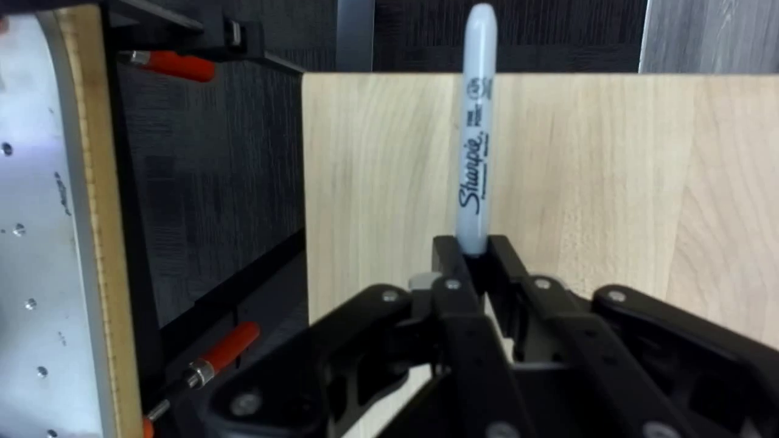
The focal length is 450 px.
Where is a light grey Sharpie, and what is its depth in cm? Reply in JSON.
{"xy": [476, 140], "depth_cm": 15.6}
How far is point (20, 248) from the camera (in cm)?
22.6
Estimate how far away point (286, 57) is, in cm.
107.5
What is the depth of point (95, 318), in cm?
22.8
